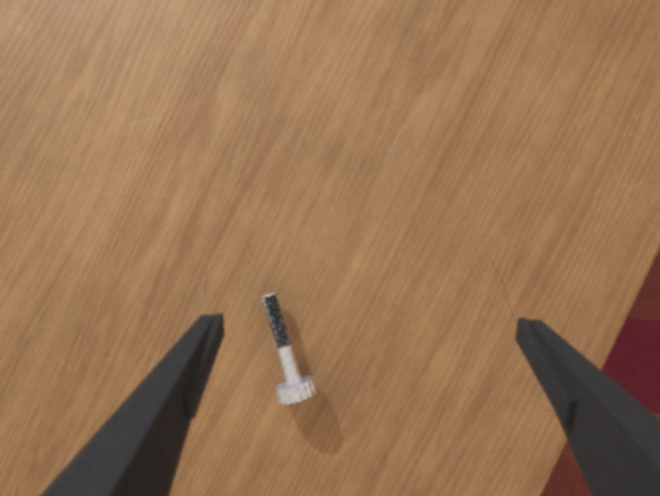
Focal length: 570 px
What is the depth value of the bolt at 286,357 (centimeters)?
27.2 cm

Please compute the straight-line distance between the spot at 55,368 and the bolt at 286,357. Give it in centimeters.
11.6 cm

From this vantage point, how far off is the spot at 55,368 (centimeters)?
28.3 cm

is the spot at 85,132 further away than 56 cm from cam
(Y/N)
N

